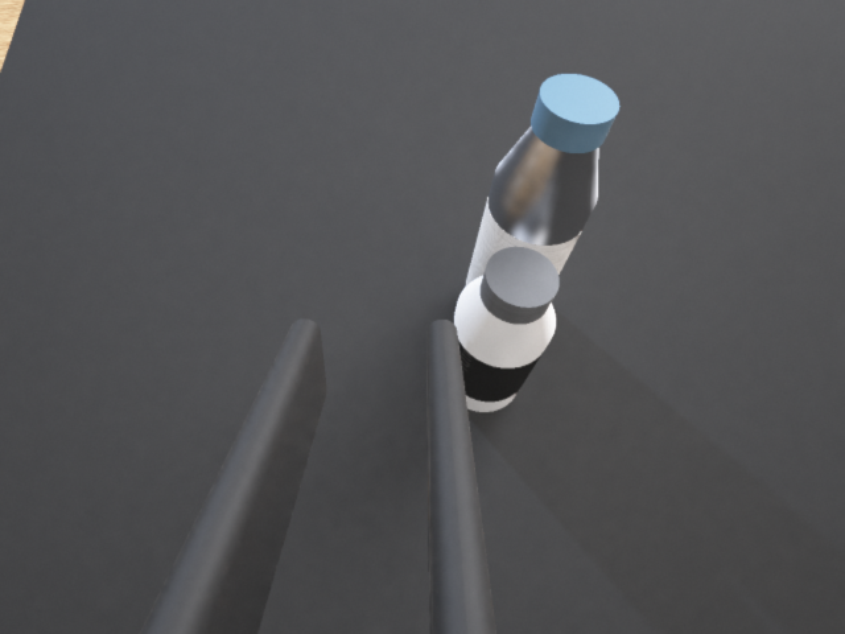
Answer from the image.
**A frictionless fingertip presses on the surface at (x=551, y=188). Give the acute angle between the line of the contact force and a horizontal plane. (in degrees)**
21

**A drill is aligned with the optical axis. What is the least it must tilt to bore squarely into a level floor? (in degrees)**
31

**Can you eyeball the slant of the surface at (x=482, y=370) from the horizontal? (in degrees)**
90

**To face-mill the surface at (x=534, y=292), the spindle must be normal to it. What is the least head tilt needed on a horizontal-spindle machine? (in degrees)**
90

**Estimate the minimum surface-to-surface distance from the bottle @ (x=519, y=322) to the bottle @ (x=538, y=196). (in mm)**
5

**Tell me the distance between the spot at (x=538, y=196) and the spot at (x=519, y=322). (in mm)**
53

